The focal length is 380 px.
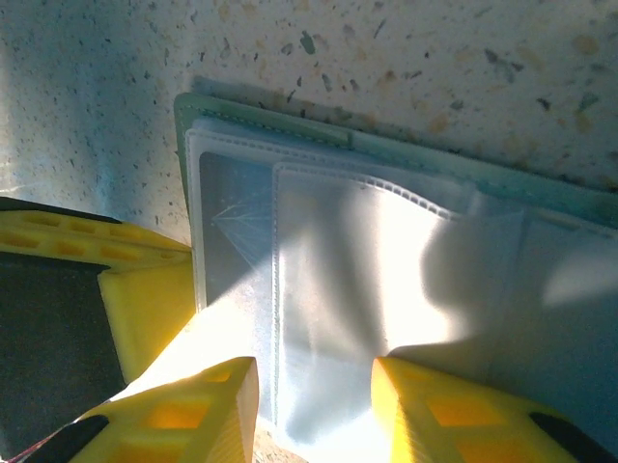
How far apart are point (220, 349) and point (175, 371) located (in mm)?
64

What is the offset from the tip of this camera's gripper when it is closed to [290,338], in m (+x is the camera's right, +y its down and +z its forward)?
(-0.007, -0.005, 0.015)

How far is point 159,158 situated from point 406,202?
0.317 feet

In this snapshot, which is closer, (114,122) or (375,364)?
(375,364)

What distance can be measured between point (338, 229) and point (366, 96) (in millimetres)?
28

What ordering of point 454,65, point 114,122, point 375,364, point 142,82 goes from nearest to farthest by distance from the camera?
point 454,65, point 375,364, point 142,82, point 114,122

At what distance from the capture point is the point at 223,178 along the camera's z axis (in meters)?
0.100

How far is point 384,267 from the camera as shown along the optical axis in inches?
3.16

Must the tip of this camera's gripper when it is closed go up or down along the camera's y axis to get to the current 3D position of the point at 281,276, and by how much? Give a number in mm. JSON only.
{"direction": "up", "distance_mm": 24}

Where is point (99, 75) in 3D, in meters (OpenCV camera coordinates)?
(-0.079, -0.060, 0.141)

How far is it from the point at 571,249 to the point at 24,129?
26.3 centimetres

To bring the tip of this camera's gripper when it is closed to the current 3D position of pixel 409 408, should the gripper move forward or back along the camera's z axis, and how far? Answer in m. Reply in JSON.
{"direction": "back", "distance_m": 0.028}

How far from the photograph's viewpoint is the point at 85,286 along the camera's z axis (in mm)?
92

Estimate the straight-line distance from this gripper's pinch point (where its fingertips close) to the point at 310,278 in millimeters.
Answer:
24

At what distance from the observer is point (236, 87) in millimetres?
99

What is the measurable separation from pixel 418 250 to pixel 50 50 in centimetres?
17.8

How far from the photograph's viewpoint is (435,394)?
0.070 m

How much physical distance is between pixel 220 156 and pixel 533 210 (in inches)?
2.83

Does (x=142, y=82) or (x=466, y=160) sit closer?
(x=466, y=160)

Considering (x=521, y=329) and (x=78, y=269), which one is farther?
(x=78, y=269)

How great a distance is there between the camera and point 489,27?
0.197 ft

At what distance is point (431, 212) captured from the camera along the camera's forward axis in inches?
2.76

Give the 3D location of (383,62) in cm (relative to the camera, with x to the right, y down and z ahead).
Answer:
(1.4, -3.4, 7.3)

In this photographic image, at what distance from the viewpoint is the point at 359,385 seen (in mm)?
98

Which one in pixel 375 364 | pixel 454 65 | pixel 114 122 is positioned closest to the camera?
pixel 454 65

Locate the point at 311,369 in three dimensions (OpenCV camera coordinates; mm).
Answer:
(0, 38, 107)

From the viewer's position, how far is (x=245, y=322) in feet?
0.383
